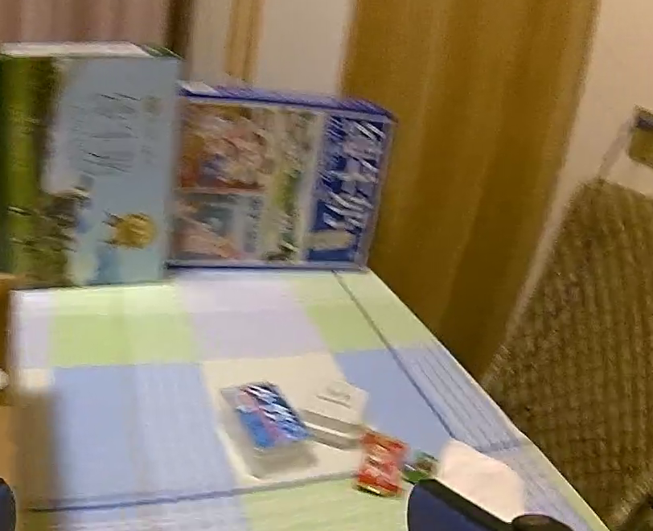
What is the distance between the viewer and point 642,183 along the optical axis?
37.15 inches

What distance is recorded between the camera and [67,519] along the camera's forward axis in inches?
14.74

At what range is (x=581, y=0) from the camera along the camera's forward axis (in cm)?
96.0

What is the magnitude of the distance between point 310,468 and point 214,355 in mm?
178

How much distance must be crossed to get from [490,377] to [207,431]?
2.579 feet

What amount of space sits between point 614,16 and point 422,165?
1.625ft

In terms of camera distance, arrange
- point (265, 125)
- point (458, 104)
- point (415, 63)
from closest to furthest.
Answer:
point (265, 125), point (415, 63), point (458, 104)

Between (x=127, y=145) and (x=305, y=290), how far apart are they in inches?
11.53

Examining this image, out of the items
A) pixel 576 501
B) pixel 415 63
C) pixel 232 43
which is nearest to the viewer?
pixel 576 501

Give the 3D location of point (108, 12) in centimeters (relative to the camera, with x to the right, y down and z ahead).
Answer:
(-53.6, -67.8, 139.7)

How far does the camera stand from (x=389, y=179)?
93.5cm

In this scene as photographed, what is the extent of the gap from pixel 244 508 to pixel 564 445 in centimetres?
75.5

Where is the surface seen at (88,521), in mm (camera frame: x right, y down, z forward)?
(-167, 183, 377)

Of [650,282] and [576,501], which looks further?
[650,282]

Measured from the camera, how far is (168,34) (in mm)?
1470

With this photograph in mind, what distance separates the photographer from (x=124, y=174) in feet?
2.064

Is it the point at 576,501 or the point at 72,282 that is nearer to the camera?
the point at 576,501

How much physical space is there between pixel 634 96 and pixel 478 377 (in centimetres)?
67.0

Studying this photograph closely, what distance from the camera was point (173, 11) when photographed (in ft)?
4.786

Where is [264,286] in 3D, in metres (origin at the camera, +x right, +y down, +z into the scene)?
(-0.079, 0.027, 0.755)

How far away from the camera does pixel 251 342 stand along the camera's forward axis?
0.641 m

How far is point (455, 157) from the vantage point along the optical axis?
981 mm
